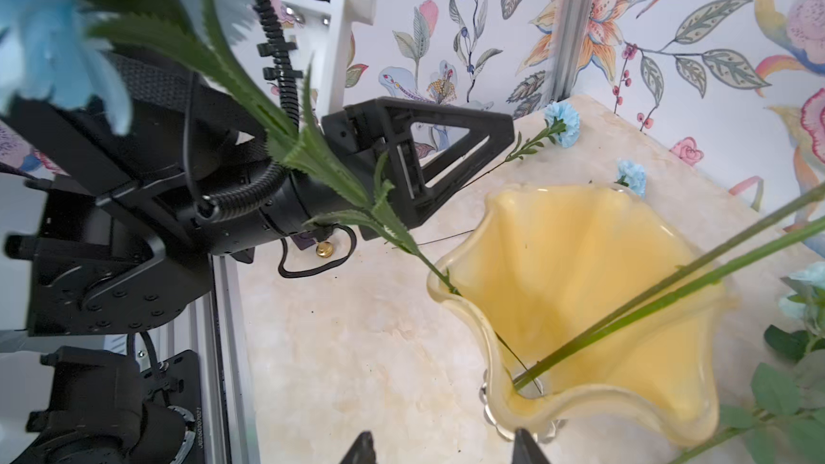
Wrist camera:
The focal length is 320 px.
1. What is the lateral distance, with direction, from the gripper tips to the thin green stem at (607, 325)?
A) 4 inches to the right
B) 4 inches to the left
A) 4 inches to the right
2. If the end effector wanted to touch the vase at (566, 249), how should it shift along each of its own axes?
A) 3 inches to the right, then 0 inches up, then 6 inches forward
B) 3 inches to the left, then 0 inches up, then 6 inches forward
A) 3 inches to the right, then 0 inches up, then 6 inches forward
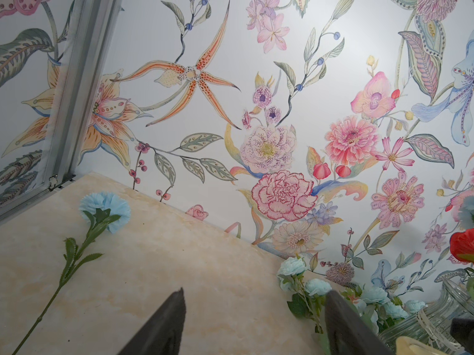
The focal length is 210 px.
3. What is the lateral distance, with direction, from the gripper tips to the thin green stem at (60, 286)?
A) 9 inches to the left
B) 9 inches to the right
A) 9 inches to the left
